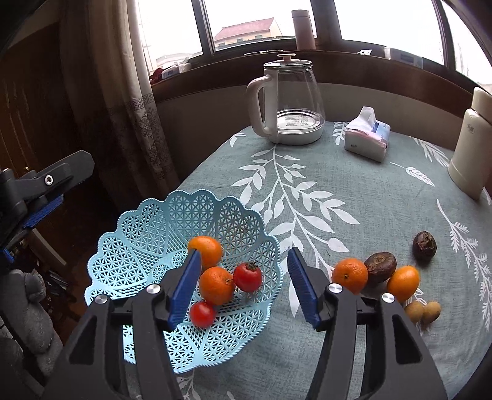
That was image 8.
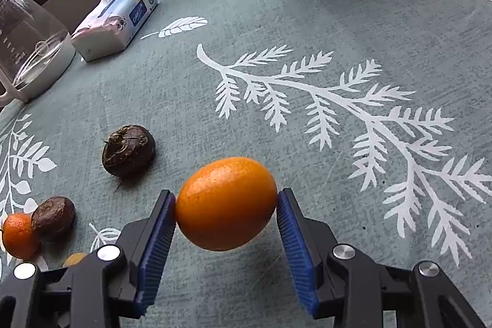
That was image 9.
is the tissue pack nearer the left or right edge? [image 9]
left
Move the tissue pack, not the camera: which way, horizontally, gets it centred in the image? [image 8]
left
